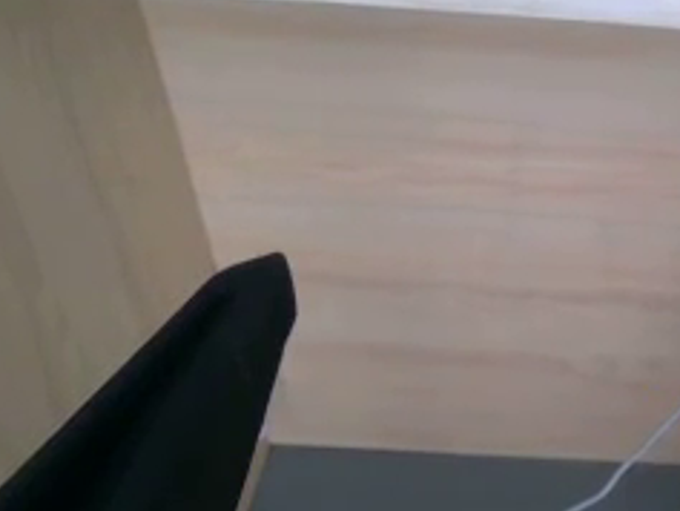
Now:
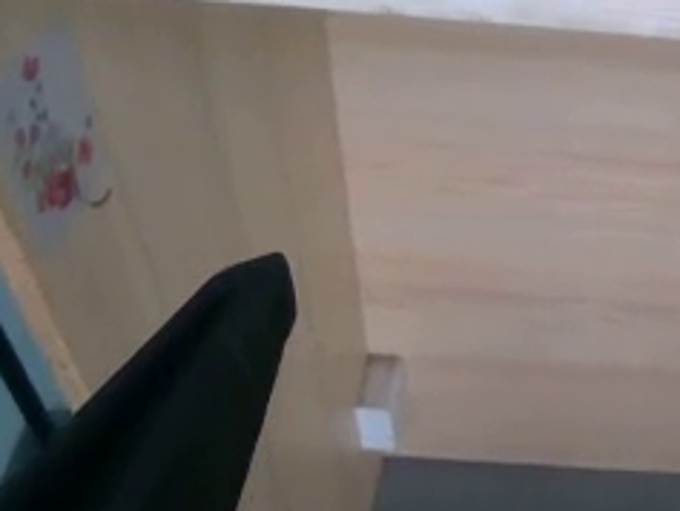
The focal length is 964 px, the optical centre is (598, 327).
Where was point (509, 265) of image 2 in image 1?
[359, 249]
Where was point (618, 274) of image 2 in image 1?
[468, 257]
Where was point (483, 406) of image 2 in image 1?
[358, 391]
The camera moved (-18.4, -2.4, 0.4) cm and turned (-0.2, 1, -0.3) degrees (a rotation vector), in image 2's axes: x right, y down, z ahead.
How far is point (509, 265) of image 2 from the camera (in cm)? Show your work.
Same point in image 1: (359, 249)
Lens distortion: small
With the camera's turn undone = (359, 249) rotated by (0.2, -1, 0.3) degrees = (341, 244)
Disparity in x = 341 − 509 = -168 px
Pixels from centre = 341 − 598 = -257 px
Depth = (focal length × move right − pixels from centre × move ahead) ÷ disparity = (964 × (-18.4) − (-257) × 0.4) ÷ (-168) = (-17737.6 − (-102.8)) ÷ (-168) = -17634.8 ÷ (-168) = 105.0 cm
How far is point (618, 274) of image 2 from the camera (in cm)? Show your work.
Same point in image 1: (468, 257)
Lens distortion: small
With the camera's turn undone = (468, 257) rotated by (0.2, -1, 0.3) degrees = (451, 253)
Disparity in x = 451 − 618 = -167 px
Pixels from centre = 451 − 598 = -147 px
Depth = (focal length × move right − pixels from centre × move ahead) ÷ disparity = (964 × (-18.4) − (-147) × 0.4) ÷ (-167) = (-17737.6 − (-58.8)) ÷ (-167) = -17678.8 ÷ (-167) = 105.9 cm
